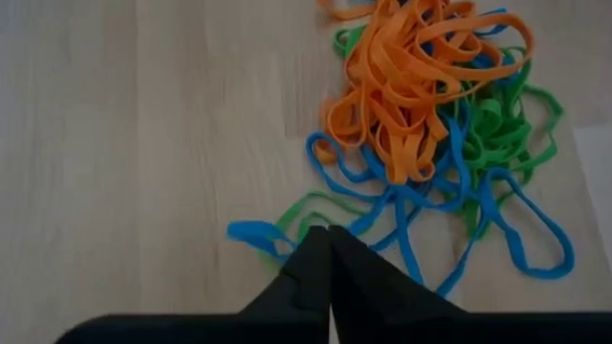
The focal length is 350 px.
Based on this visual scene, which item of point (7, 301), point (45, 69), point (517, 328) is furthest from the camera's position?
point (45, 69)

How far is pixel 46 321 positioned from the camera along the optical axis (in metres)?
0.179

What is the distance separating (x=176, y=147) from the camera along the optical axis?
0.202m

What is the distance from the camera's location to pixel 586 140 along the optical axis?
21.4 cm

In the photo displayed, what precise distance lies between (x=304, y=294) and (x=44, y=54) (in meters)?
0.238

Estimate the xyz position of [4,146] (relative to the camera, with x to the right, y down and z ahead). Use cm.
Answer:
(-17.5, -1.5, 19.8)

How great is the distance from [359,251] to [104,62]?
206 millimetres

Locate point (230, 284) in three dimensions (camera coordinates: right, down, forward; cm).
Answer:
(-4.1, 6.1, 18.7)

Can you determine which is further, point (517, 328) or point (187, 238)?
point (187, 238)

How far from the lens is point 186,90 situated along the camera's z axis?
0.689 ft

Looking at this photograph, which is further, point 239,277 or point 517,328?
point 239,277

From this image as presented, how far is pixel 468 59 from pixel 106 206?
213 millimetres

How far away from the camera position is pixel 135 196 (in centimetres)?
19.5

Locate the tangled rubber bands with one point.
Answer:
(426, 123)

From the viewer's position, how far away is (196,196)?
7.74 inches

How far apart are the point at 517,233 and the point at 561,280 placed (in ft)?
0.125

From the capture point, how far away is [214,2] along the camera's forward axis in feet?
0.733

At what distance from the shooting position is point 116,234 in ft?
0.625
